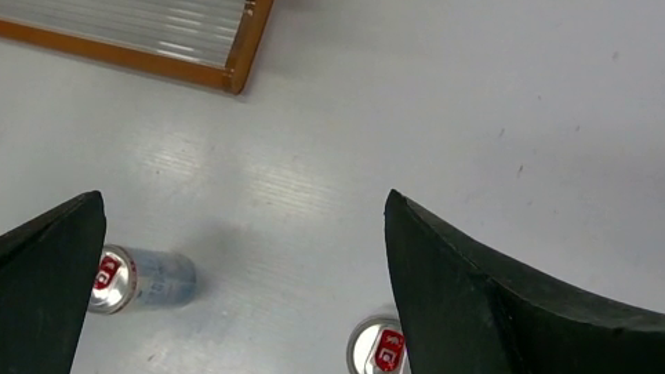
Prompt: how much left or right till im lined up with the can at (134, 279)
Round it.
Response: left: 4 inches

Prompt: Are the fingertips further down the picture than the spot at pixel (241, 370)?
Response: no

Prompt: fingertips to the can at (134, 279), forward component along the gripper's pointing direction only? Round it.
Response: 4 inches

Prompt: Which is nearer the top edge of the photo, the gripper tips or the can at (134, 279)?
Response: the gripper tips

